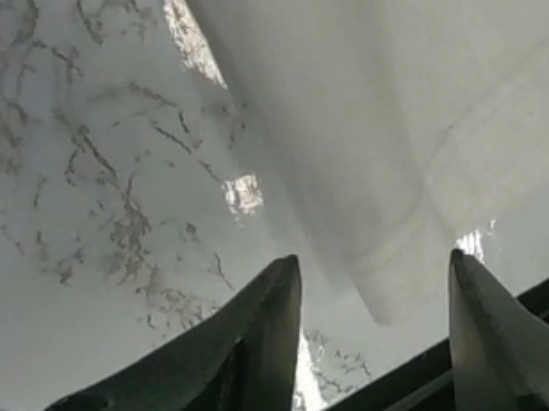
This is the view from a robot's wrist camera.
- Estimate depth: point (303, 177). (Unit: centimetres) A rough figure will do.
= 17
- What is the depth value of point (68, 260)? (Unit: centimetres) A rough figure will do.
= 16
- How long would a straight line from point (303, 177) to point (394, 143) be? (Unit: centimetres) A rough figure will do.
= 3
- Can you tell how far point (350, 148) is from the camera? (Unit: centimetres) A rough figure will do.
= 18
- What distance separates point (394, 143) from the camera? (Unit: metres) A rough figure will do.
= 0.18
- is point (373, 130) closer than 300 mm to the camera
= Yes.
